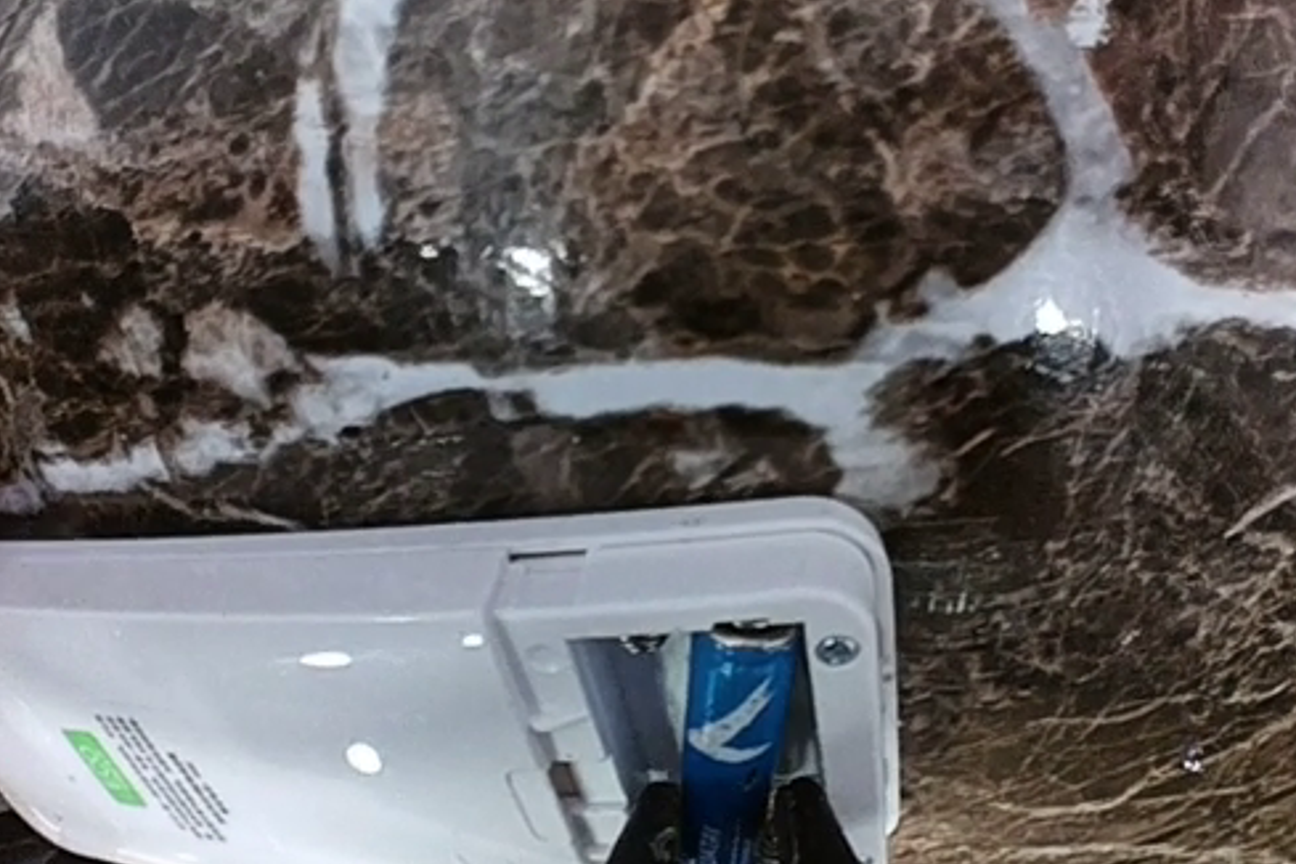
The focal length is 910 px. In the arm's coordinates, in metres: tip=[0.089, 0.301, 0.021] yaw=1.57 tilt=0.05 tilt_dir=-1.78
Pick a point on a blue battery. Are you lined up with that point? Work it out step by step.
Blue battery: at (743, 666)
Going straight down, the gripper lands at: (731, 817)
Gap right in the image ≈ 0.002 m
Gap up in the image ≈ 0.026 m
Image right, in the arm's axes = (cos(yaw), sin(yaw)) = (cos(1.57), sin(1.57)) = (0.001, 1.000)
Image up, in the arm's axes = (-sin(yaw), cos(yaw)) = (-1.000, 0.001)
Move = gap right · image right + gap up · image up = 0.002 · (0.001, 1.000) + 0.026 · (-1.000, 0.001) = (-0.026, 0.002) m
Target = tip + move = (0.089, 0.301) + (-0.026, 0.002) = (0.063, 0.303) m
Length of the move = √((-0.026)² + 0.002²) = 0.026 m
Lined up (within 0.02 m)? 0.026 ≥ 0.02, so no
